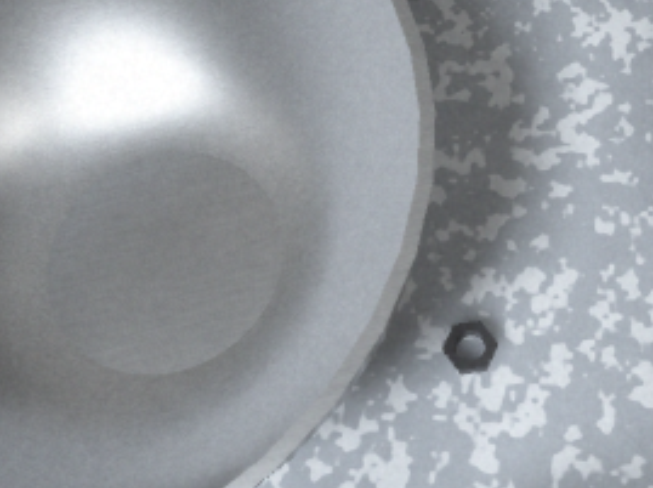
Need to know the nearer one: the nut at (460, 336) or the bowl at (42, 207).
the nut
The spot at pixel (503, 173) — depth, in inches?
6.9 inches
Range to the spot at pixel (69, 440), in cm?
16.8 centimetres
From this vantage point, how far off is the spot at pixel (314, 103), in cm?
18.0 centimetres
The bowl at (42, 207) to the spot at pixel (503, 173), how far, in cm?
13.5 centimetres
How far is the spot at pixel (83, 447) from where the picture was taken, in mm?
165 millimetres
